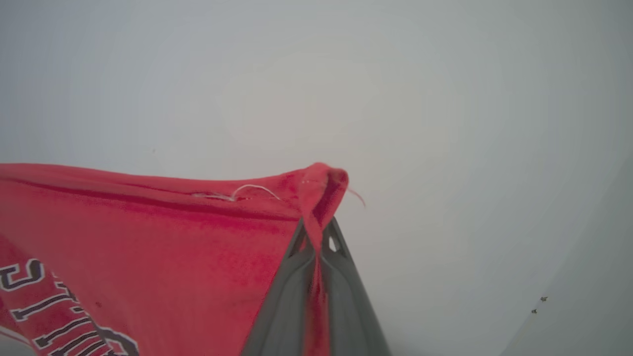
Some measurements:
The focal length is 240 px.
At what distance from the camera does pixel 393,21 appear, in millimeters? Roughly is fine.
About 336 mm.
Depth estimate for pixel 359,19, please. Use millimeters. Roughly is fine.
Looks like 346 mm.
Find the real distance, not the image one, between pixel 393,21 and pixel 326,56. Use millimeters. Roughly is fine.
About 103 mm apart.
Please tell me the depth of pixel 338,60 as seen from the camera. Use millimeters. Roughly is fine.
Roughly 364 mm from the viewpoint.
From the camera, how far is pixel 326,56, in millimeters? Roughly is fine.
It's 366 mm away.
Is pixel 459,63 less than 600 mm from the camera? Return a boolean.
True
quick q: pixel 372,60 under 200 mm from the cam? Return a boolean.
False
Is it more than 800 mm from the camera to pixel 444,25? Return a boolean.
False
